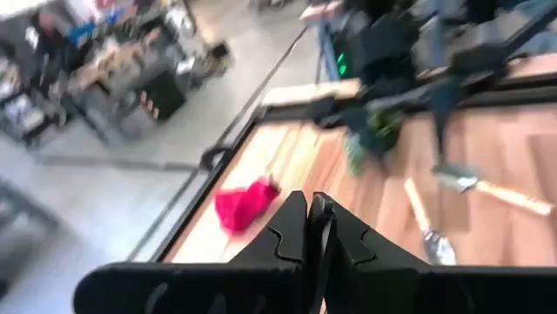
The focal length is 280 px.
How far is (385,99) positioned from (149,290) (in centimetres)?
30.6

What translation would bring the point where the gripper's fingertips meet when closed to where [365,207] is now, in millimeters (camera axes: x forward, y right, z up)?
(415, 148, -70)

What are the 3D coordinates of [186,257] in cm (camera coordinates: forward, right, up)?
(58.7, -19.6, -20.5)

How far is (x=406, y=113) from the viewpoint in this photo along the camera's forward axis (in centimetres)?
68.9

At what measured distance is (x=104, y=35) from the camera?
3829mm

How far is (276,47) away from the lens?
469.8 centimetres

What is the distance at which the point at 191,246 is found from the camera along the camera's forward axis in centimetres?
60.7

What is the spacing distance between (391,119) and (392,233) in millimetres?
216

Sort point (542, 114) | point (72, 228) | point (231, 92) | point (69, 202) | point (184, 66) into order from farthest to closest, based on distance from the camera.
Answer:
1. point (184, 66)
2. point (231, 92)
3. point (69, 202)
4. point (72, 228)
5. point (542, 114)

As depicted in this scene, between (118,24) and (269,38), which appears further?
(269,38)

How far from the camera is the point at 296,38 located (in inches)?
182.09

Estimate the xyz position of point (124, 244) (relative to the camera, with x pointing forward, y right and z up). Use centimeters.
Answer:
(227.7, -126.5, -69.2)

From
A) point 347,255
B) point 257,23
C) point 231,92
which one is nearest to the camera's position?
point 347,255

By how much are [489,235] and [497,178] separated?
118 mm

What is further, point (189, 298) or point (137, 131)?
point (137, 131)

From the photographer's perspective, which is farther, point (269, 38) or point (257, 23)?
point (257, 23)

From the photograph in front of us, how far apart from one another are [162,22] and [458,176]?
4.969 m

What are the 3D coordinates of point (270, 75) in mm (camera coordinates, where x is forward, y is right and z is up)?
(3922, -141, 1165)

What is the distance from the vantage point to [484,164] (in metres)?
0.501

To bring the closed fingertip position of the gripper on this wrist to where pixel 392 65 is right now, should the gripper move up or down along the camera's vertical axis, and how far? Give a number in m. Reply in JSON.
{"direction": "up", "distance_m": 0.113}

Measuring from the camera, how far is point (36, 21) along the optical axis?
3.726 metres

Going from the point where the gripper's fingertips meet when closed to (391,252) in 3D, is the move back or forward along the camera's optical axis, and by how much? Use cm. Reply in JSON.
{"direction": "back", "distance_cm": 4.7}

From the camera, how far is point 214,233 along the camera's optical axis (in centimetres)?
61.4

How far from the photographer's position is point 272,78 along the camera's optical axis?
382.0 cm

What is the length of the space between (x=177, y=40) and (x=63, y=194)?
295.1 centimetres

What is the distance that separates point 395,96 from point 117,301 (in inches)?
12.12

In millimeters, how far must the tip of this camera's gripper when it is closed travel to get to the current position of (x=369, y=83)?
234
